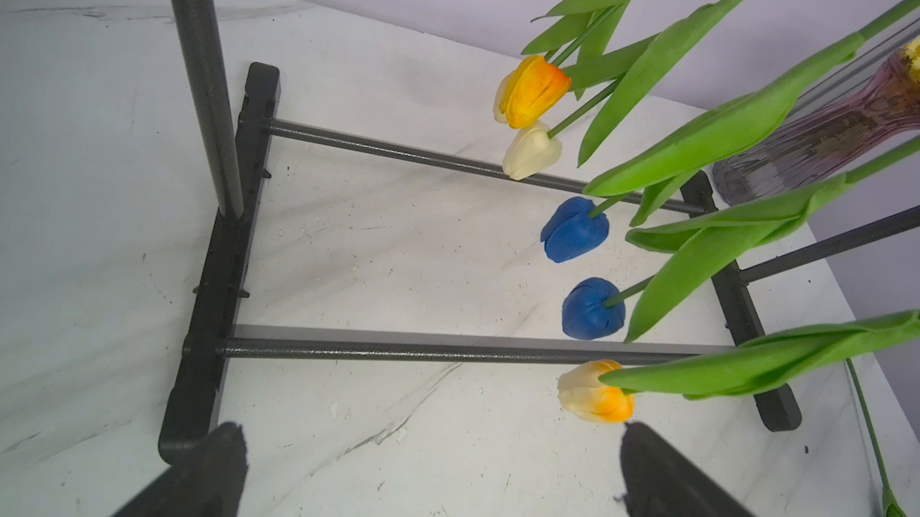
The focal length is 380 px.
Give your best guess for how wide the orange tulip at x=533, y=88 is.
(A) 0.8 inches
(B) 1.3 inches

B

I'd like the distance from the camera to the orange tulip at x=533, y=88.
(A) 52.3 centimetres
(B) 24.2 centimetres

B

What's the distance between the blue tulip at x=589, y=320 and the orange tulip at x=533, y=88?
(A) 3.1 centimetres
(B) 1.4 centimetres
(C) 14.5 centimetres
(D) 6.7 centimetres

C

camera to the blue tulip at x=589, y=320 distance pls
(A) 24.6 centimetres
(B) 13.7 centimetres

A

